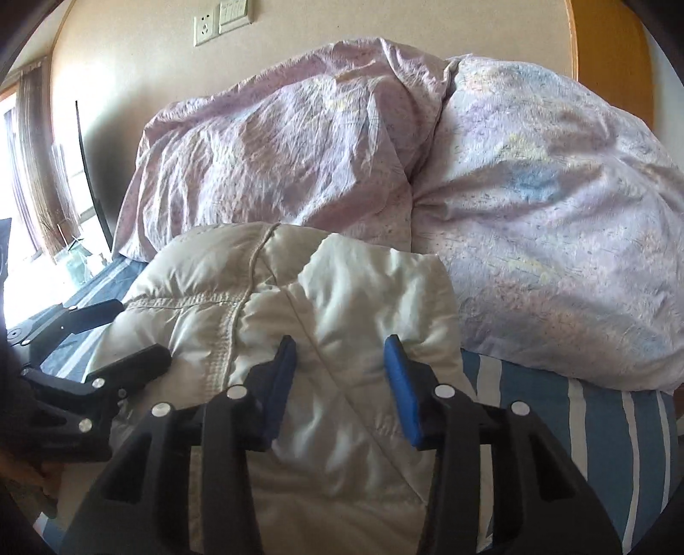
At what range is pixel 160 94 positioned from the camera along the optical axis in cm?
42.9

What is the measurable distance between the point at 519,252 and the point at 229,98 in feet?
1.37

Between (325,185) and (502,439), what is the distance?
252 millimetres

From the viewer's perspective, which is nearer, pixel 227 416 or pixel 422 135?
pixel 227 416

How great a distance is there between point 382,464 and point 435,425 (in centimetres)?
4.2

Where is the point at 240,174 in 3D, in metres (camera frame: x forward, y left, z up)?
(0.270, 0.116, 0.120)

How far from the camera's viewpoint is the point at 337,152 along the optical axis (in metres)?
0.24

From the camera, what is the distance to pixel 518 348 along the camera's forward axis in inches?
8.94

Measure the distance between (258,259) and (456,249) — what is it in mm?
189

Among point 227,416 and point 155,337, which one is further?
point 155,337

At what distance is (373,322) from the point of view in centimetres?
12.9

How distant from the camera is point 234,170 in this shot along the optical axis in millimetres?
273

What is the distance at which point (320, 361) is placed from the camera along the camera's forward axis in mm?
120

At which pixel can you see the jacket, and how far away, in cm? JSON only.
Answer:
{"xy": [364, 290], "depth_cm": 13.7}

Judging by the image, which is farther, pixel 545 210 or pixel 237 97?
pixel 237 97

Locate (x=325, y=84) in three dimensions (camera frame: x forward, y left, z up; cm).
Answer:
(23.3, 1.7, 21.5)

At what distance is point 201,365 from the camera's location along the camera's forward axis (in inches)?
4.53

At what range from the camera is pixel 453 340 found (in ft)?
0.38
